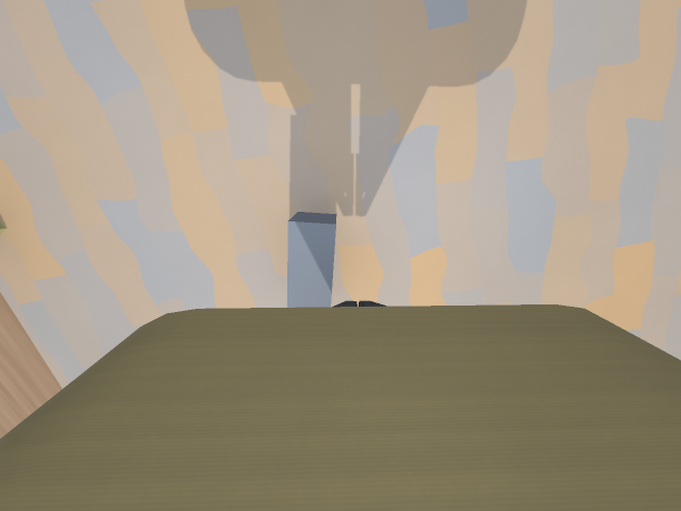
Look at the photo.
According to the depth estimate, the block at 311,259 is 108 mm from the camera.
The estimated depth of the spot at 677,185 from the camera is 127 mm.
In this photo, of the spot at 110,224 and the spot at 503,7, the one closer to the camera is the spot at 503,7.
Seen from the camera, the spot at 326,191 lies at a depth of 126 mm.
